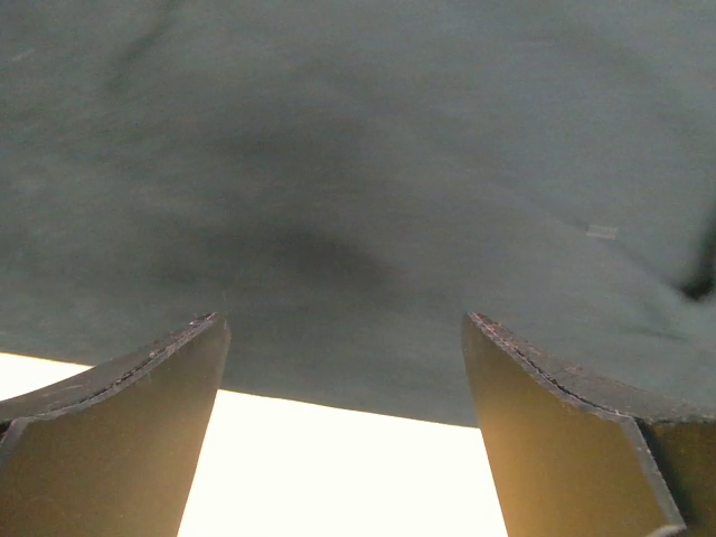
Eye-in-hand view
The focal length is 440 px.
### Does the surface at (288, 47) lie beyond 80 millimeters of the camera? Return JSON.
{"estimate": true}

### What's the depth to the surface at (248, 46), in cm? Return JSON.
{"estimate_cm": 14.8}

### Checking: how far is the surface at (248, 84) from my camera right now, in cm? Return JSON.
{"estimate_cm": 15.2}

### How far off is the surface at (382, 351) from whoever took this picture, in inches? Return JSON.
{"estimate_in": 8.0}

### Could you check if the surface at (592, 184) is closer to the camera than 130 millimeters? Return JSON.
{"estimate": false}

